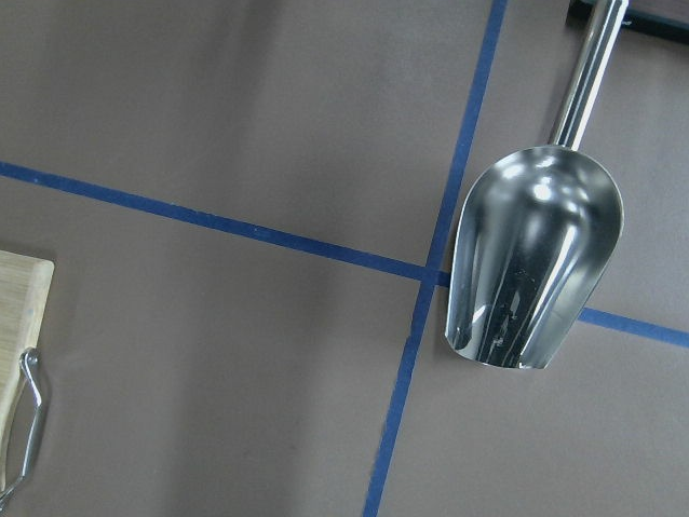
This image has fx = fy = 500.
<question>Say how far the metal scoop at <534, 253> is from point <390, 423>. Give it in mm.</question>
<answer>Best guess: 151 mm.</answer>
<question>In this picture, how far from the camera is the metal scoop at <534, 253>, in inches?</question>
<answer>The depth is 12 in.</answer>
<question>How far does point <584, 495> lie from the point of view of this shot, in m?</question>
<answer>Roughly 0.34 m.</answer>
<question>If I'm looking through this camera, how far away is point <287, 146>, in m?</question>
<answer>Looks like 0.35 m.</answer>
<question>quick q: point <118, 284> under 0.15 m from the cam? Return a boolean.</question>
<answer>false</answer>
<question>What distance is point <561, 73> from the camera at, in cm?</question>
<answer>Depth: 35 cm.</answer>
